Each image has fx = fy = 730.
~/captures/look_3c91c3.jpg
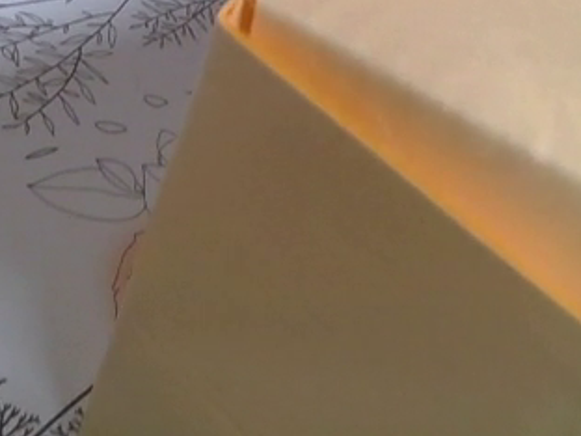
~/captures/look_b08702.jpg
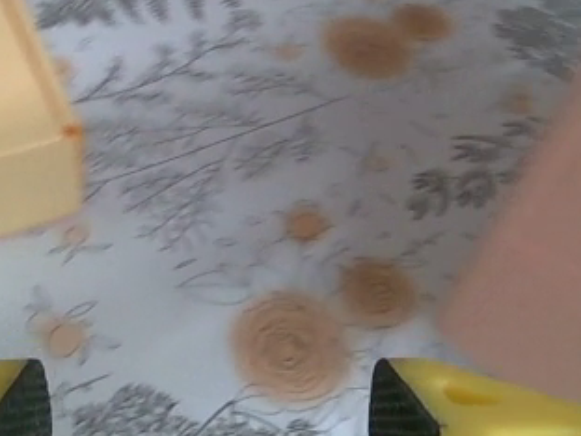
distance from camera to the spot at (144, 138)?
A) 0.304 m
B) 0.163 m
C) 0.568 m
A

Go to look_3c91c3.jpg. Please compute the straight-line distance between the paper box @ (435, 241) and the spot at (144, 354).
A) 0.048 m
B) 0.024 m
A

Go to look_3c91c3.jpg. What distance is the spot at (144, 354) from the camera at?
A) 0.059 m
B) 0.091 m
B

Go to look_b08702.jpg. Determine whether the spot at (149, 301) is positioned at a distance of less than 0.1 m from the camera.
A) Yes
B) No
B

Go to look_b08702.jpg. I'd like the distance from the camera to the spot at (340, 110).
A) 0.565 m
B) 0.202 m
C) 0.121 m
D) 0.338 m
D

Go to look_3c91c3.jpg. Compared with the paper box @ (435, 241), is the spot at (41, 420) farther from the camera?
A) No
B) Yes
B

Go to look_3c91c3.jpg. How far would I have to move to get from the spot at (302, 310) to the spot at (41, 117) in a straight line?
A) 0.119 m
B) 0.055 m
A

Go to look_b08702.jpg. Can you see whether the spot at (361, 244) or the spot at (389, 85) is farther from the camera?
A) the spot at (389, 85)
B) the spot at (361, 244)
A

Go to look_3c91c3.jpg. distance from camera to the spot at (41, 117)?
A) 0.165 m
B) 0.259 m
A

